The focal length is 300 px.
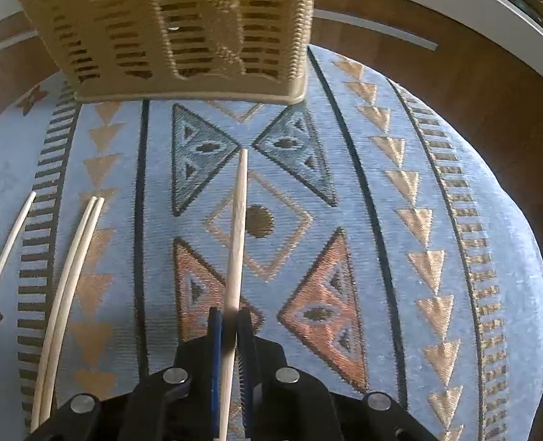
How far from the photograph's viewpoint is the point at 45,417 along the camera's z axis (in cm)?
10.0

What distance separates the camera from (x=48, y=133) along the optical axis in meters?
0.18

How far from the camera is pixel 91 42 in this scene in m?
0.14

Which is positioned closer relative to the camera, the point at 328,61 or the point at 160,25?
the point at 160,25

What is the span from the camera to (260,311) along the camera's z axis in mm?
139

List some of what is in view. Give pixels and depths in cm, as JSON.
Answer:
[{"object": "slotted basket", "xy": [173, 16], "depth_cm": 13.0}, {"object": "patterned rug", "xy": [384, 203], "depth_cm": 16.7}]

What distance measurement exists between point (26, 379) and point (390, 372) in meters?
0.21

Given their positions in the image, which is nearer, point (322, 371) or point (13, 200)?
point (322, 371)

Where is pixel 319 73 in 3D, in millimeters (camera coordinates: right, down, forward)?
(40, -114, 209)

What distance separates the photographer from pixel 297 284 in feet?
0.48

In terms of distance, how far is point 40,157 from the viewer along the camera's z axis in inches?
6.68

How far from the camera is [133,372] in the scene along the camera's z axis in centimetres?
12.1

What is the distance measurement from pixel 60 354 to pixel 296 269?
138mm

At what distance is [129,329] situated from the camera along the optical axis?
13.0 cm

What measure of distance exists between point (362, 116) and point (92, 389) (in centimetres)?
23.7

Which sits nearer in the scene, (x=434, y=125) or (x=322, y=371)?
(x=322, y=371)

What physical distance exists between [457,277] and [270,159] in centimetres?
13.4

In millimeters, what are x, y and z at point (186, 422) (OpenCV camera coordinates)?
(-20, 52, 61)
